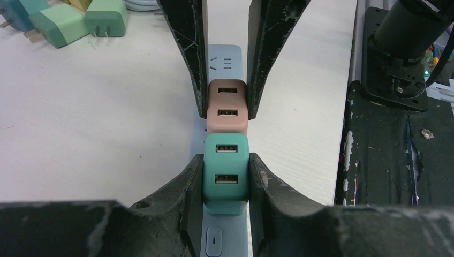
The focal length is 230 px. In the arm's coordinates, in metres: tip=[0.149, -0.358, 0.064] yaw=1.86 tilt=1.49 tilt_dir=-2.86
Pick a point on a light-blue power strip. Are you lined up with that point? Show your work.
Light-blue power strip: at (226, 243)
Going straight down, the gripper lands at: (227, 158)
Offset right in the image ≈ 0.000 m
Offset up in the image ≈ -0.047 m
Image right, in the arm's axes = (cos(yaw), sin(yaw)) = (cos(1.86), sin(1.86)) = (-0.285, 0.958)
Image up, in the arm's axes = (-sin(yaw), cos(yaw)) = (-0.958, -0.285)
Move = offset right × image right + offset up × image up = 0.000 × (-0.285, 0.958) + (-0.047) × (-0.958, -0.285) = (0.045, 0.013) m
Goal = tip + move = (0.149, -0.358) + (0.045, 0.013) = (0.194, -0.345) m
Distance to move = √(0.045² + 0.013²) = 0.047 m
Lined up (within 0.02 m)? 0.047 ≥ 0.02, so no
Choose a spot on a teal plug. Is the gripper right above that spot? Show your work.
Teal plug: at (226, 158)
Going straight down, the gripper lands at: (227, 158)
Offset right in the image ≈ -0.002 m
Offset up in the image ≈ -0.010 m
Image right, in the arm's axes = (cos(yaw), sin(yaw)) = (cos(1.86), sin(1.86)) = (-0.285, 0.958)
Image up, in the arm's axes = (-sin(yaw), cos(yaw)) = (-0.958, -0.285)
Move = offset right × image right + offset up × image up = -0.002 × (-0.285, 0.958) + (-0.010) × (-0.958, -0.285) = (0.010, 0.001) m
Goal = tip + move = (0.149, -0.358) + (0.010, 0.001) = (0.159, -0.357) m
Distance to move = √(0.010² + 0.001²) = 0.010 m
Lined up (within 0.02 m)? 0.010 < 0.02, so yes
